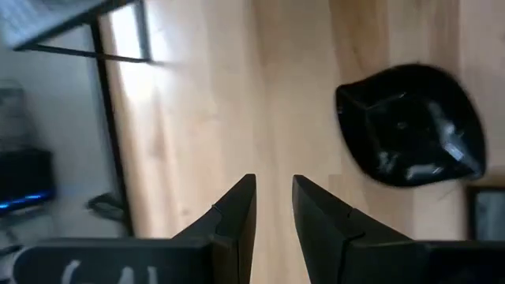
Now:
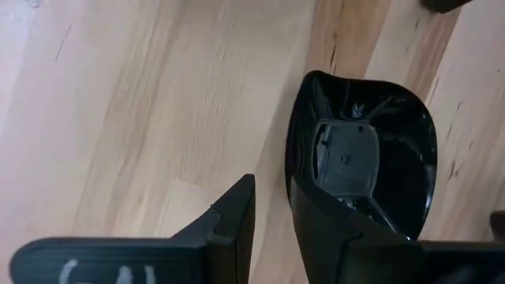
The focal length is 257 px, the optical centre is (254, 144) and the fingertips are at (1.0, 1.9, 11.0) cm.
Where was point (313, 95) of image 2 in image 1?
[347, 98]
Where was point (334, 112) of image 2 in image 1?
[365, 103]
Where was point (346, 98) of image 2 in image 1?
[371, 89]
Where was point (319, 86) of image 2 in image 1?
[346, 93]
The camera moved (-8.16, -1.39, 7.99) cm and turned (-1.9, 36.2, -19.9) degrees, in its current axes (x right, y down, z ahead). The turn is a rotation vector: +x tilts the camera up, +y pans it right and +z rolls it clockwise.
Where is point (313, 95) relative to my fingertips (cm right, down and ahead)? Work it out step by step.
Same point in image 1: (347, 98)
Lens distortion: small
Without the rotation = (347, 98) rotated by (1.9, -36.2, 19.9) degrees = (194, 96)
Shift in x = 194 − 313 = -119 px
Pixels from centre = 194 − 254 = -60 px
Depth = (focal length × move right − pixels from centre × move ahead) / shift = (257 × (-8.16) − (-60) × 7.99) / (-119) = (-2097.12 − (-479.4)) / (-119) = -1617.72 / (-119) = 13.6 cm
Right of the camera = (x − centre x) × depth / focal length = (313 − 254) × 13.6 / 257 = 3.1 cm
Down from the camera = (y − centre y) × depth / focal length = (95 − 144) × 13.6 / 257 = -2.6 cm
Offset = (right, down, depth) − fingertips = (3.1, -2.6, 13.6) − (1.0, 1.9, 11.0) = (2.1, -4.5, 2.6) cm
Between the fingers? no
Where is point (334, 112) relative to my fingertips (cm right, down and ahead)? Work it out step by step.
Same point in image 1: (365, 103)
Lens distortion: small
Without the rotation = (365, 103) rotated by (1.9, -36.2, 19.9) degrees = (207, 107)
Shift in x = 207 − 334 = -127 px
Pixels from centre = 207 − 254 = -47 px
Depth = (focal length × move right − pixels from centre × move ahead) / shift = (257 × (-8.16) − (-47) × 7.99) / (-127) = (-2097.12 − (-375.53)) / (-127) = -1721.59 / (-127) = 13.6 cm
Right of the camera = (x − centre x) × depth / focal length = (334 − 254) × 13.6 / 257 = 4.2 cm
Down from the camera = (y − centre y) × depth / focal length = (112 − 144) × 13.6 / 257 = -1.7 cm
Offset = (right, down, depth) − fingertips = (4.2, -1.7, 13.6) − (1.0, 1.9, 11.0) = (3.2, -3.6, 2.6) cm
Between the fingers? no
